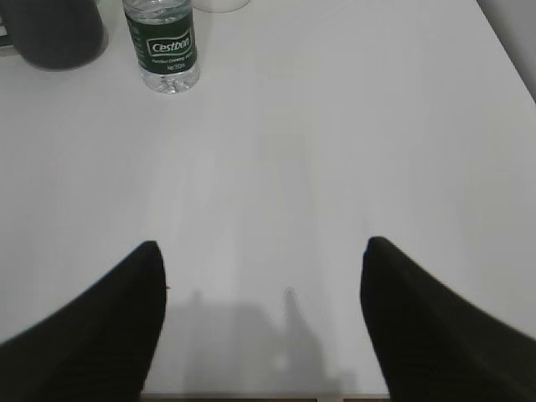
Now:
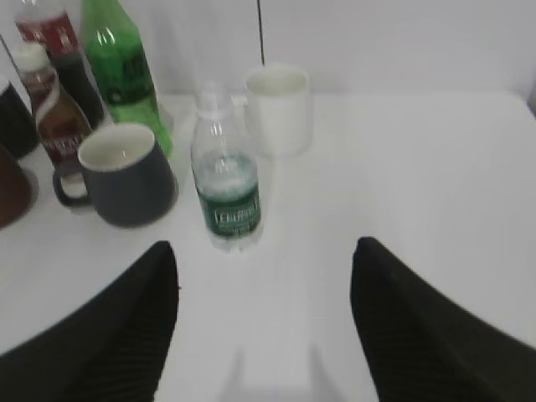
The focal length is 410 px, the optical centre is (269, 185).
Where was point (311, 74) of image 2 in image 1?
out of view
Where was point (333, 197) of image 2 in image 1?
[272, 45]
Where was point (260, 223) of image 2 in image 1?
[197, 63]
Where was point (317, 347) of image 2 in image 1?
[251, 169]
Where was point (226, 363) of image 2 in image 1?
[164, 182]
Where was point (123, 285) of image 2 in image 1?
on the gripper
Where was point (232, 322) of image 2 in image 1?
[169, 150]
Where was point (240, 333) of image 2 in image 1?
[177, 159]
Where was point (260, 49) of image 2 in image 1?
out of view
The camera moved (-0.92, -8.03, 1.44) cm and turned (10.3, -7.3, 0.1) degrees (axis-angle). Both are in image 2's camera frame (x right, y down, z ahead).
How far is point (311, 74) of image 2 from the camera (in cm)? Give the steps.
In image 1: out of view, so can't triangulate
Depth by eye ≈ 60.1 cm
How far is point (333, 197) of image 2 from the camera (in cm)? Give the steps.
In image 1: (272, 45)
Lens distortion: small
Without the rotation = (272, 45) rotated by (-10.3, 7.3, -0.1) degrees = (323, 123)
Disparity in y = 123 − 197 = -74 px
Pixels from centre = 123 − 185 = -62 px
Depth = (focal length × move down − pixels from centre × move ahead) / disparity = (410 × (-8.03) − (-62) × 1.44) / (-74) = (-3292.3 − (-89.28)) / (-74) = -3203.02 / (-74) = 43.3 cm
